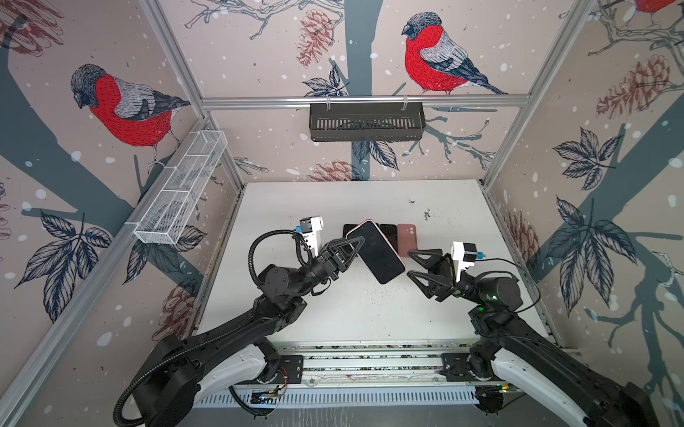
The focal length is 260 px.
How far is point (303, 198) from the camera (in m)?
1.20
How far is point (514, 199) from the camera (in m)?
1.11
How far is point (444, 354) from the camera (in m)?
0.77
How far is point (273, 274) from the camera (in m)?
0.53
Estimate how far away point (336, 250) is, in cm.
57.0
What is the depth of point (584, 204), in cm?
73.5
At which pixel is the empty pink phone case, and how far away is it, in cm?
(407, 233), 106.1 cm
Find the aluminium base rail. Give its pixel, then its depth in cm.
(337, 366), 76.0 cm
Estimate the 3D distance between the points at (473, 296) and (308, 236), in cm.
40.3
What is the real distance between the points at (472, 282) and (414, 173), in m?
0.74
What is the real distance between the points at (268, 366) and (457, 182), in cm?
108.7
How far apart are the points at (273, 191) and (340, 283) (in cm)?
57.4
